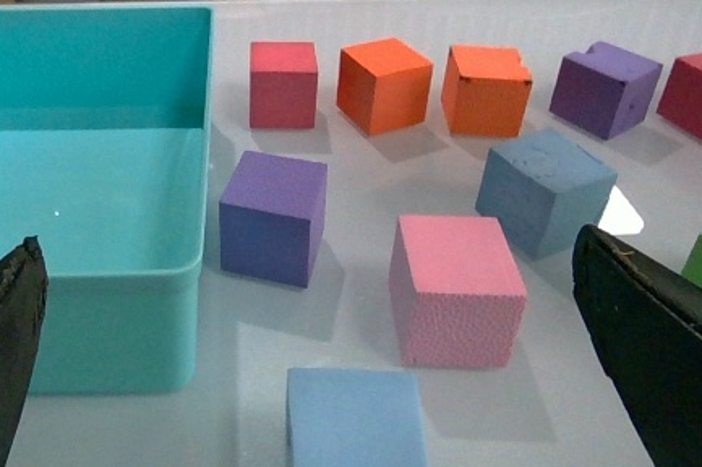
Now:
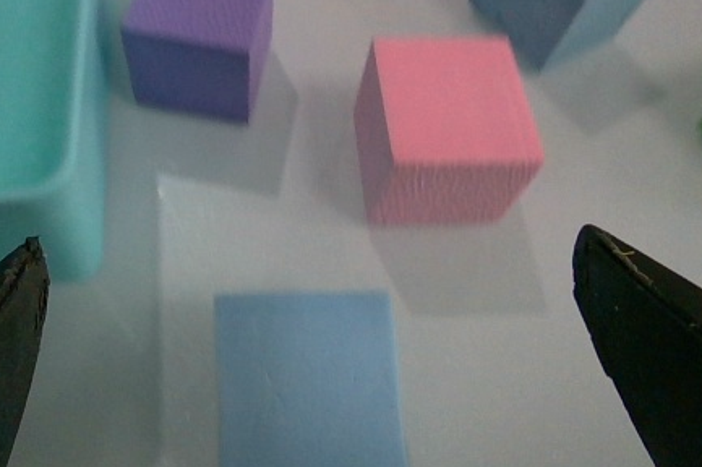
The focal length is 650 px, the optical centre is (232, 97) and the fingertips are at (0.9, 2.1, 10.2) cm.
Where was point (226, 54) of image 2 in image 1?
[294, 221]
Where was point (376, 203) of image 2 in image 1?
[407, 339]
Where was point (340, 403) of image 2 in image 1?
[381, 441]
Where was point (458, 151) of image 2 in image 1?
[462, 285]
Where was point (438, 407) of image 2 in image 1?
out of view
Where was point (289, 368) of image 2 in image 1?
[343, 417]
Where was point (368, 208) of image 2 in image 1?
[402, 350]
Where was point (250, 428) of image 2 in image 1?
[315, 455]
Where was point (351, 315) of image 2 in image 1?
[388, 385]
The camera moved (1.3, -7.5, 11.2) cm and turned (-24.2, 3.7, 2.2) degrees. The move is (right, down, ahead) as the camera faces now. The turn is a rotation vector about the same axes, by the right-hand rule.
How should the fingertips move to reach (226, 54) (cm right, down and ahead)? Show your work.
Match in image 1: (294, 221)
Lens distortion: small
With the camera's turn undone = (294, 221) rotated by (24.2, -3.7, -2.2) degrees = (251, -60)
Shift in y = -60 - 54 = -114 px
Pixels from centre = -60 - 97 = -157 px
Depth = (focal length * move down - pixels from centre * move ahead) / shift = (650 * (-7.5) - (-157) * 11.2) / (-114) = (-4875 - (-1758.4)) / (-114) = -3116.6 / (-114) = 27.3 cm
Right of the camera = (x - centre x) * depth / focal length = (226 - 232) * 27.3 / 650 = -0.3 cm
Down from the camera = (y - centre y) * depth / focal length = (54 - 97) * 27.3 / 650 = -1.8 cm
Offset = (right, down, depth) - fingertips = (-0.3, -1.8, 27.3) - (0.9, 2.1, 10.2) = (-1.2, -3.9, 17.1) cm
If I closed now, would that point be between the fingertips? no
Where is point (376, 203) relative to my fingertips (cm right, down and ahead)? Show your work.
Match in image 1: (407, 339)
Lens distortion: small
With the camera's turn undone = (407, 339) rotated by (24.2, -3.7, -2.2) degrees = (357, 47)
Shift in y = 47 - 203 = -156 px
Pixels from centre = 47 - 97 = -50 px
Depth = (focal length * move down - pixels from centre * move ahead) / shift = (650 * (-7.5) - (-50) * 11.2) / (-156) = (-4875 - (-560)) / (-156) = -4315 / (-156) = 27.7 cm
Right of the camera = (x - centre x) * depth / focal length = (376 - 232) * 27.7 / 650 = 6.1 cm
Down from the camera = (y - centre y) * depth / focal length = (203 - 97) * 27.7 / 650 = 4.5 cm
Offset = (right, down, depth) - fingertips = (6.1, 4.5, 27.7) - (0.9, 2.1, 10.2) = (5.2, 2.4, 17.5) cm
If I closed now, would that point be between the fingertips? no
